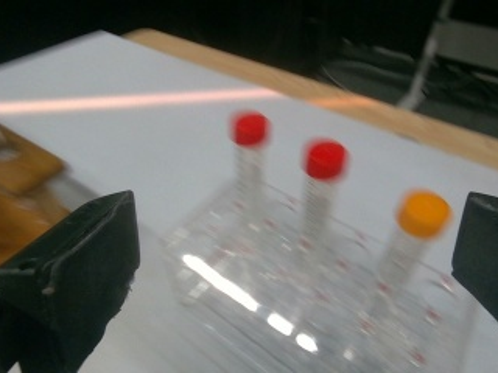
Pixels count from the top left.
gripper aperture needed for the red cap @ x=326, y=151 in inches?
about 0.7 inches
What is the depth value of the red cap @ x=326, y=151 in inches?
about 6.4 inches
